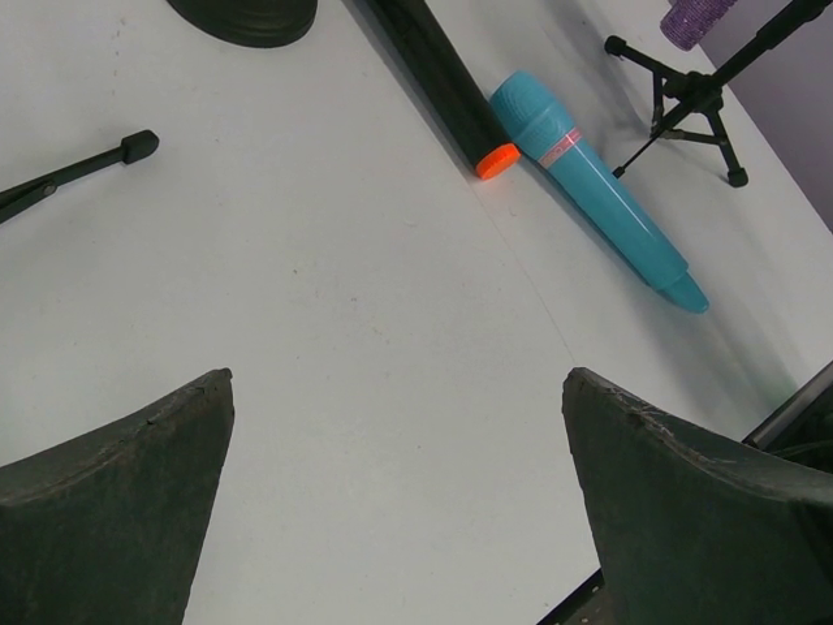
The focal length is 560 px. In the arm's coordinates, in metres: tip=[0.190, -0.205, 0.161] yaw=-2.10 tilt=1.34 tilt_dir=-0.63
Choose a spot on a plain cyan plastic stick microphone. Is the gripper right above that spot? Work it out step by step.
Plain cyan plastic stick microphone: pixel (535, 117)
Spot straight below the gripper: (275, 477)
Offset right in the picture ≈ 0.159 m
Offset up in the picture ≈ 0.263 m
Picture right, in the arm's axes = (cos(yaw), sin(yaw)) = (cos(-2.10), sin(-2.10)) = (-0.505, -0.863)
Picture up, in the arm's axes = (-sin(yaw), cos(yaw)) = (0.863, -0.505)
Move = offset right × picture right + offset up × picture up = 0.159 × (-0.505, -0.863) + 0.263 × (0.863, -0.505) = (0.147, -0.270) m
Goal = tip + move = (0.190, -0.205) + (0.147, -0.270) = (0.337, -0.475) m
Length of the move = √(0.147² + (-0.270)²) = 0.307 m
Lined up (within 0.02 m)? 0.307 ≥ 0.02, so no
